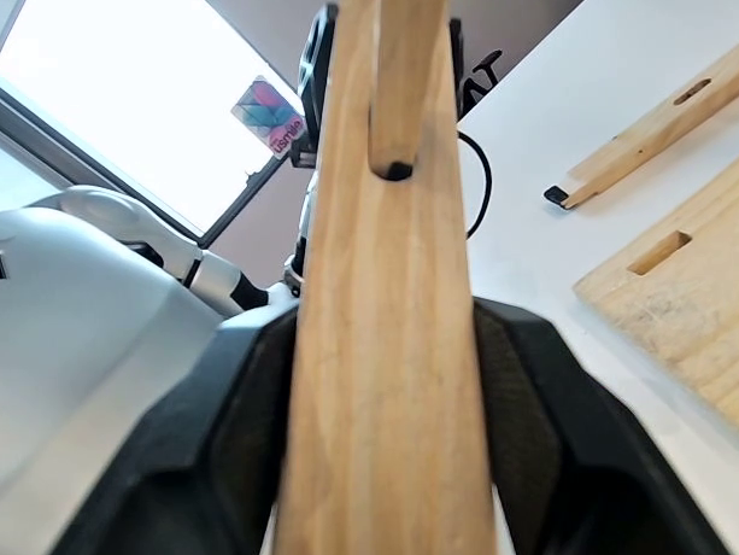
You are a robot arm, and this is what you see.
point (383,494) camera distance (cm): 6.5
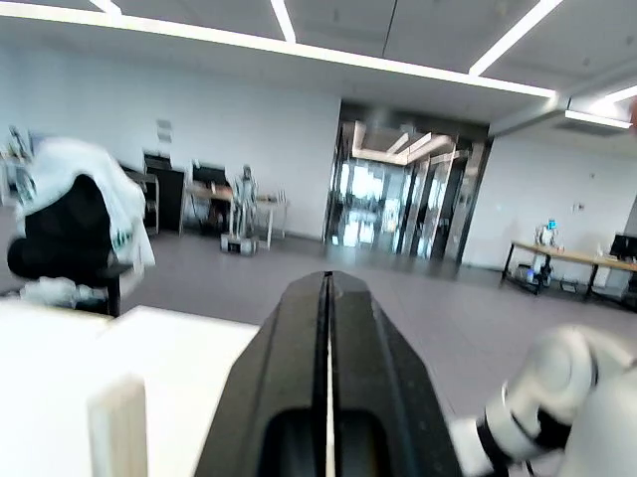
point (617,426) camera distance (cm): 24.0
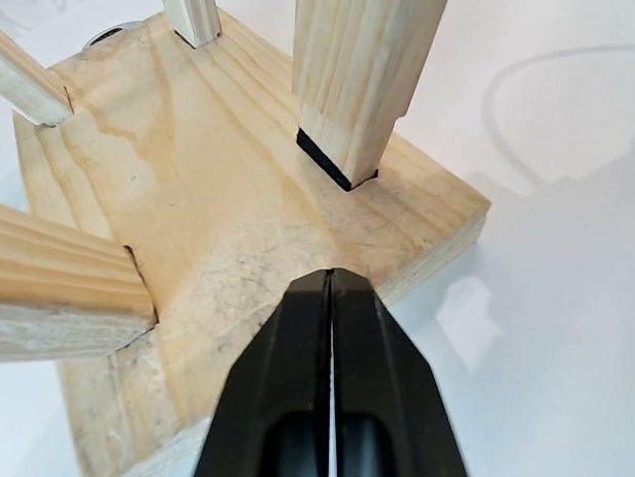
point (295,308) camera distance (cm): 7.4
